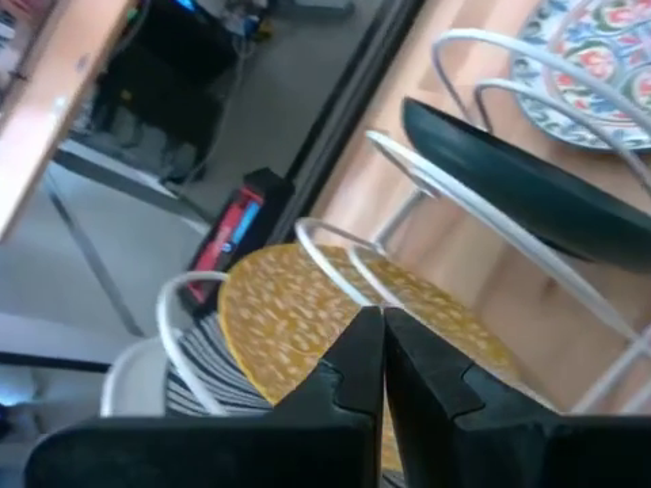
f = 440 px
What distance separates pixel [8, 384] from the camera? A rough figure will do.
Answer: The z-distance from the camera to pixel [8, 384] is 3.0 m.
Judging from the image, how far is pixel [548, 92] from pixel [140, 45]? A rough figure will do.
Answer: Pixel [548, 92] and pixel [140, 45] sit about 2.1 m from each other.
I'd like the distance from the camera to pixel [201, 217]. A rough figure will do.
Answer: The estimated depth of pixel [201, 217] from the camera is 2.2 m.
